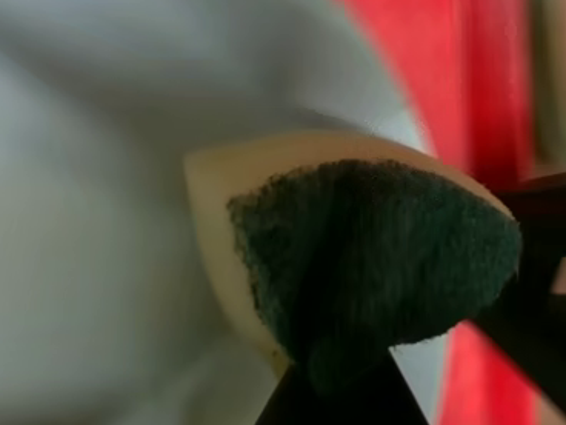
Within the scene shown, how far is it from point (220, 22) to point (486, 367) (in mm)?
174

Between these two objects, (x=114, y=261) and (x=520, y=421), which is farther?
(x=520, y=421)

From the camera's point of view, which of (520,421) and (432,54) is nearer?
(432,54)

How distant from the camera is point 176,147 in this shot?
0.10 metres

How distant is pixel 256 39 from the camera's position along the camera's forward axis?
0.368ft

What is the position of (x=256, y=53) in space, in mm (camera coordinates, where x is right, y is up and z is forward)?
(-6, 36, 112)

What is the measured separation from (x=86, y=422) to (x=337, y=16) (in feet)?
0.35

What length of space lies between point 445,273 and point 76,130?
0.07 metres

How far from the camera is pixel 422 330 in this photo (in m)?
0.08

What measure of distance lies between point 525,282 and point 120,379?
9.9 cm

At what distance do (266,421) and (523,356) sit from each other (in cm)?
8.0

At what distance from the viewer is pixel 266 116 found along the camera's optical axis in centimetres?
11.5

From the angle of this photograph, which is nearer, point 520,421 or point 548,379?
point 548,379

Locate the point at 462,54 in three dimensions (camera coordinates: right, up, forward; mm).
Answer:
(60, 53, 161)

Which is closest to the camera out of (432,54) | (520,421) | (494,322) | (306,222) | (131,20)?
(306,222)

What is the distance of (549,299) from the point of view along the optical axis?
0.12 meters

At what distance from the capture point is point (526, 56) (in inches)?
6.36

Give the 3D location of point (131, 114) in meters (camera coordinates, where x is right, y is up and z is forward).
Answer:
(-0.028, 0.018, 0.097)

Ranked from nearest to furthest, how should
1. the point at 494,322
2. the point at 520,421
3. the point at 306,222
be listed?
the point at 306,222
the point at 494,322
the point at 520,421

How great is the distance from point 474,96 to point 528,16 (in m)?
0.03

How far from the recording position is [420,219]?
0.08 meters

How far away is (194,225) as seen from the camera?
105 millimetres

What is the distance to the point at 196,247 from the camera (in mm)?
108
